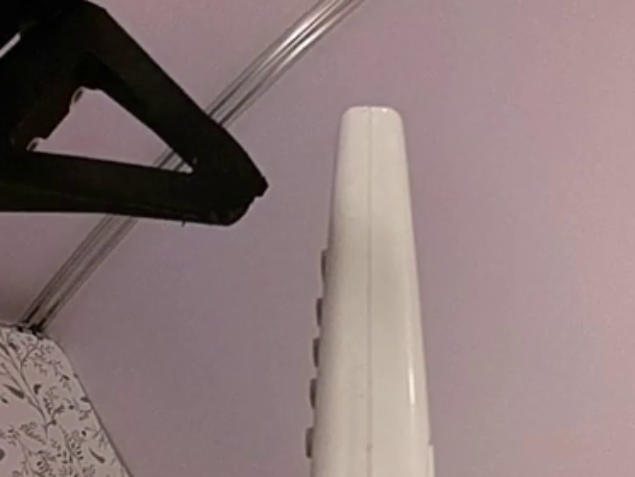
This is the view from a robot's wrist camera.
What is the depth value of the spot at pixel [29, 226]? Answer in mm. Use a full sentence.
From the lens, the spot at pixel [29, 226] is about 745 millimeters away.
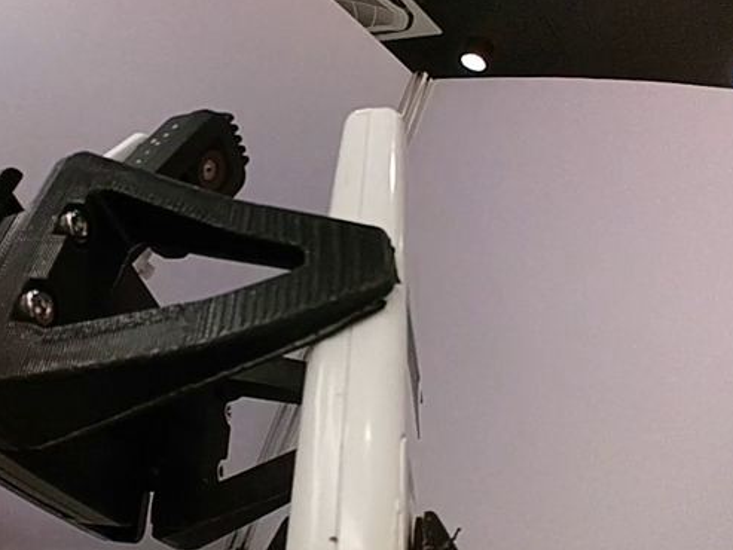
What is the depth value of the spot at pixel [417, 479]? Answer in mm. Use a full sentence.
From the lens, the spot at pixel [417, 479] is about 689 millimeters away.
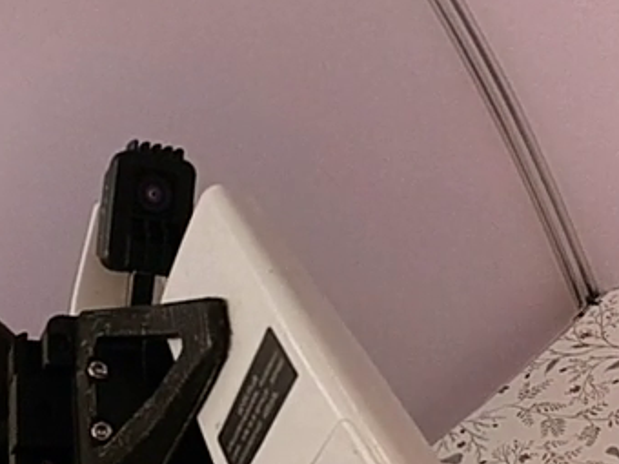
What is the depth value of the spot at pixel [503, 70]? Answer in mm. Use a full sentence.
From the lens, the spot at pixel [503, 70] is about 783 millimeters away.
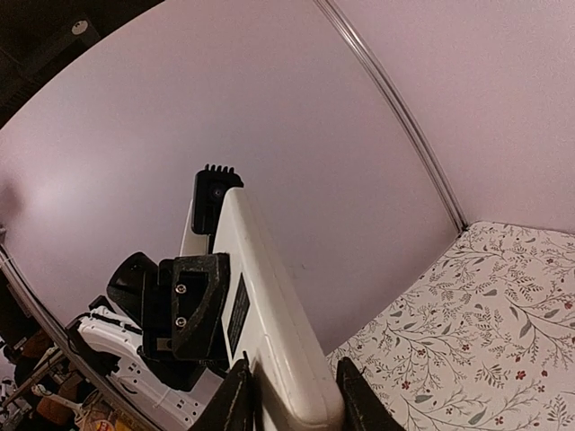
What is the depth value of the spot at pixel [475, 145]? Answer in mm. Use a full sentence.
From the lens, the spot at pixel [475, 145] is about 597 millimeters away.
